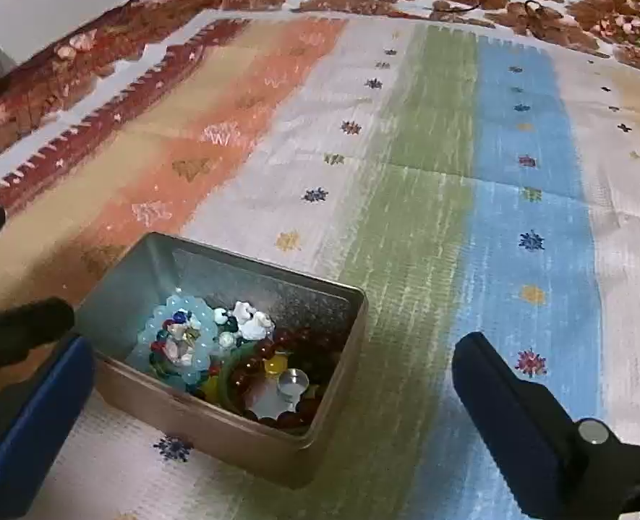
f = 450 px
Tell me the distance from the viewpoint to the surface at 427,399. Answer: 25.3 centimetres.
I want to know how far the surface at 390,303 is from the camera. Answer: 30.6 centimetres.
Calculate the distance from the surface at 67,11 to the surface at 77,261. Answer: 80.5 centimetres.
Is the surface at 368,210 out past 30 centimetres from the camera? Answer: Yes.
